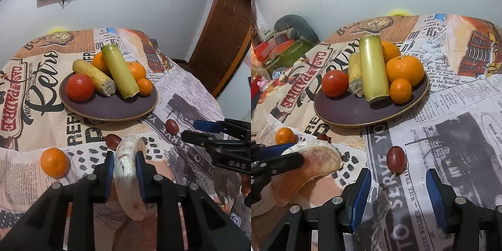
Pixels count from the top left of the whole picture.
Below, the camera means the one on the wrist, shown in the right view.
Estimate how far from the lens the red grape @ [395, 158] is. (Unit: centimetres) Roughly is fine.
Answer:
The camera is 15 cm from the red grape @ [395, 158].
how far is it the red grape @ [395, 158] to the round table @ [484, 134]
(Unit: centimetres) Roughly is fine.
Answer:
Close to 11 cm.
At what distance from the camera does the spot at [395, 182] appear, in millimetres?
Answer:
Estimated at 145 mm.
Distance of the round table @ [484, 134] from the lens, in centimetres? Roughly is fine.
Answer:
I'd estimate 14 cm.
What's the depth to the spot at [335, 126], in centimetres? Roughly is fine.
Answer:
The depth is 22 cm.
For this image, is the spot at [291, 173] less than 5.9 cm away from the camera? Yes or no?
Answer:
No
